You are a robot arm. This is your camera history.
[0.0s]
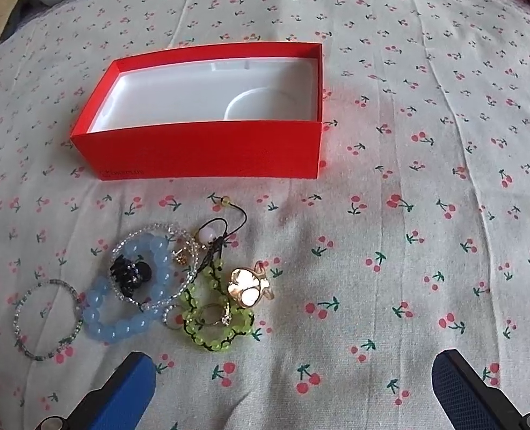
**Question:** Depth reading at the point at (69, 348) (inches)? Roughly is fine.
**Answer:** 7

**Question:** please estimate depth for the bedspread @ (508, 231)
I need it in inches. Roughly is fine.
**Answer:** 8

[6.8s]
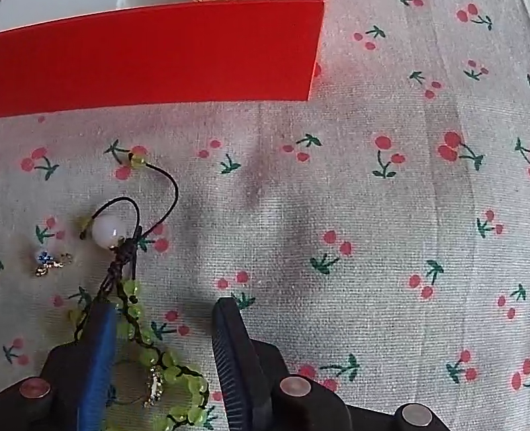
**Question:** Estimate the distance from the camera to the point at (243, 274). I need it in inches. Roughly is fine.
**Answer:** 5

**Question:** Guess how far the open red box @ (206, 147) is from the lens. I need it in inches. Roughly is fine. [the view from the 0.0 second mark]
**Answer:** 8

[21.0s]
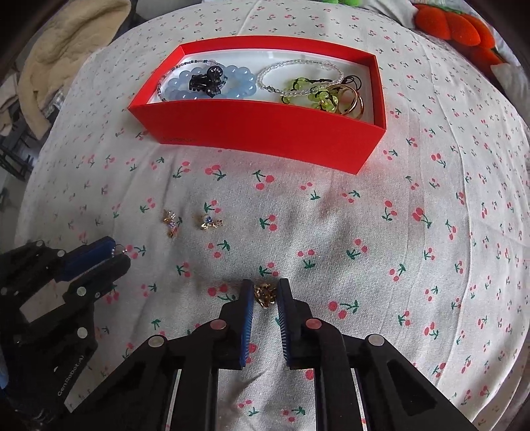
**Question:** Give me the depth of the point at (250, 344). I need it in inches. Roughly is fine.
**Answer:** 4

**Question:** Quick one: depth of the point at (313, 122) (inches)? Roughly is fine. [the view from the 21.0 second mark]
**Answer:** 4

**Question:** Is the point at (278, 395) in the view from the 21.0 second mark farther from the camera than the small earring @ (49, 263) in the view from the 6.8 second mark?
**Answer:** No.

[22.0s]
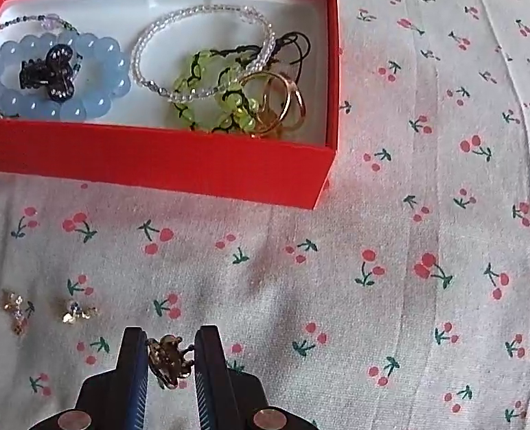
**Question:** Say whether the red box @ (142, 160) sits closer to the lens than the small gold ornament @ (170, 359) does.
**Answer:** No.

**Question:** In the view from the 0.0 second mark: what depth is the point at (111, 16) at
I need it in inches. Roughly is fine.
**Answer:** 15

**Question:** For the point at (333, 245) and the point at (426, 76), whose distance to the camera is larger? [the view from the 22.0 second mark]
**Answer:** point at (426, 76)

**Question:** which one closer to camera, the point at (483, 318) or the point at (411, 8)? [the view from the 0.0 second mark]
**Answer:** point at (483, 318)

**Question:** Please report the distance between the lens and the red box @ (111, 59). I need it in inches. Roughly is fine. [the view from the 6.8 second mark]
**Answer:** 5

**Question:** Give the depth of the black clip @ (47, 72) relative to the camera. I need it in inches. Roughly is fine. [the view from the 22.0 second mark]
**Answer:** 6

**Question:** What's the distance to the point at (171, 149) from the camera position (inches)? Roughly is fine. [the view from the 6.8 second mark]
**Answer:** 5

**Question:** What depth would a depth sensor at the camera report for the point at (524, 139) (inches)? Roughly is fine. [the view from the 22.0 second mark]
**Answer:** 8

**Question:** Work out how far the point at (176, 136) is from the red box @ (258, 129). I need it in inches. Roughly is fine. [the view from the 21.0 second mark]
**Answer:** 3

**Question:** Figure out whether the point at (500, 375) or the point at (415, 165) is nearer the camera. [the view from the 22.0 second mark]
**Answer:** point at (500, 375)

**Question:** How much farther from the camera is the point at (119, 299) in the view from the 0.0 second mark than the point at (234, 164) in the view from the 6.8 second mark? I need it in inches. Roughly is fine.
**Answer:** 2

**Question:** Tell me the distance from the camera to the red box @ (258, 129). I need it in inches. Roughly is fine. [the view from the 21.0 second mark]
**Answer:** 5

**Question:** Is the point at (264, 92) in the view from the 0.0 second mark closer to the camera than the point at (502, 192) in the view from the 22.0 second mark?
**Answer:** No.

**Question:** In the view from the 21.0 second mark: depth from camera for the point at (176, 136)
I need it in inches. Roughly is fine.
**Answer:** 6

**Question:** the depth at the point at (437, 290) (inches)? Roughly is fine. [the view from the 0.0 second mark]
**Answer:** 7

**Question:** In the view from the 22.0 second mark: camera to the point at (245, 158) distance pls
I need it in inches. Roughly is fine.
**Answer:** 6

